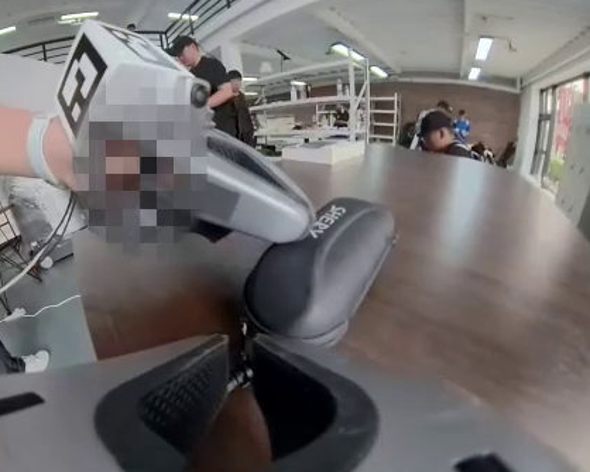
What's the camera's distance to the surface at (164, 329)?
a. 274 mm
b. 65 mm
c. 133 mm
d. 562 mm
c. 133 mm
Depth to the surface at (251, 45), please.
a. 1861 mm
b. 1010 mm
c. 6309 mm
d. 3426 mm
d. 3426 mm
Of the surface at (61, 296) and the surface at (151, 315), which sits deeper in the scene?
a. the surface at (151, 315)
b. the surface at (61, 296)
b. the surface at (61, 296)
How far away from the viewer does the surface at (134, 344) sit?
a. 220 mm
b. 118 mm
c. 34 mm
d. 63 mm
b. 118 mm
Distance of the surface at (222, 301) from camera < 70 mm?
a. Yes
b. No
b. No
